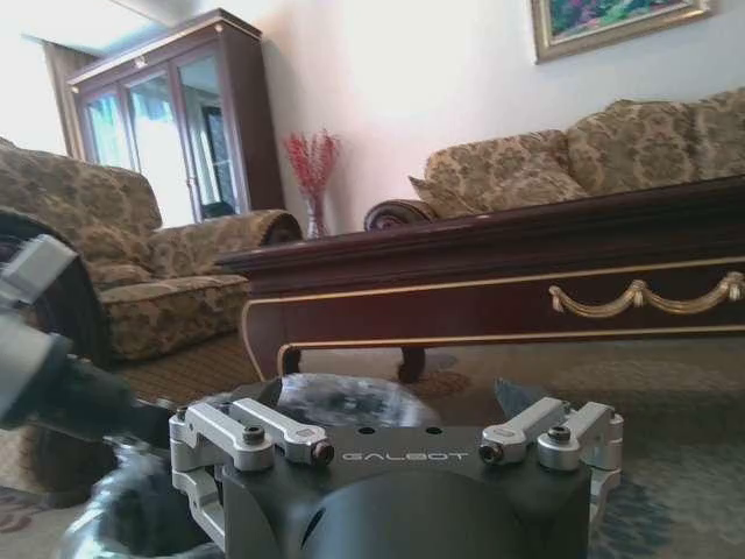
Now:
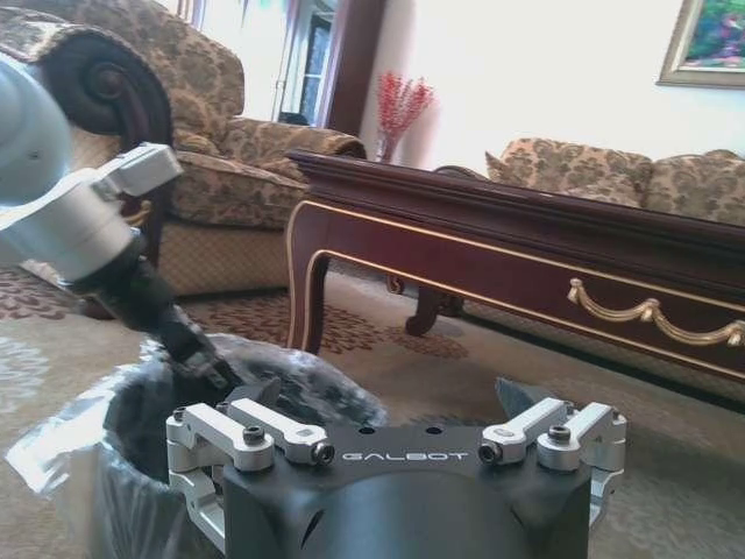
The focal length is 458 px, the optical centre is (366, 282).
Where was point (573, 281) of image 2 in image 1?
[551, 290]
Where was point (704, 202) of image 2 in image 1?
[624, 152]
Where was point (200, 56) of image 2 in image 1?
[100, 186]
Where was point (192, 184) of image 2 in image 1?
[129, 322]
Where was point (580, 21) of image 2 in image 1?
[447, 32]
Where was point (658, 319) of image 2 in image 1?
[651, 299]
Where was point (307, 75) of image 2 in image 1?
[215, 163]
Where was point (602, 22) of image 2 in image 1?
[467, 27]
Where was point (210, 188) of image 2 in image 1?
[149, 318]
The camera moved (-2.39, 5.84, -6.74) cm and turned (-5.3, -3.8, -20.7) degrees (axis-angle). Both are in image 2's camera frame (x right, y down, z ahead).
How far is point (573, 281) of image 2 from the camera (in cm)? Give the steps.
In image 1: (551, 290)
Lens distortion: small
Without the rotation = (551, 290) rotated by (5.3, 3.8, 20.7) degrees = (578, 320)
Disparity in y = 320 - 281 = 39 px
Pixels from centre = 320 - 282 = 38 px
Depth = (focal length * move down - pixels from centre * move ahead) / disparity = (458 * 5.84 - 38 * (-6.74)) / 39 = (2674.72 - (-256.12)) / 39 = 2930.84 / 39 = 75.1 cm
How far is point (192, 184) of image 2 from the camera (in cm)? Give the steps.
In image 1: (129, 322)
Lens distortion: small
Without the rotation = (129, 322) rotated by (5.3, 3.8, 20.7) degrees = (173, 201)
Disparity in x = 173 - 192 = -19 px
Pixels from centre = 173 - 366 = -193 px
Depth = (focal length * move right - pixels from centre * move ahead) / disparity = (458 * (-2.39) - (-193) * (-6.74)) / (-19) = (-1094.62 - 1300.82) / (-19) = -2395.44 / (-19) = 126.1 cm
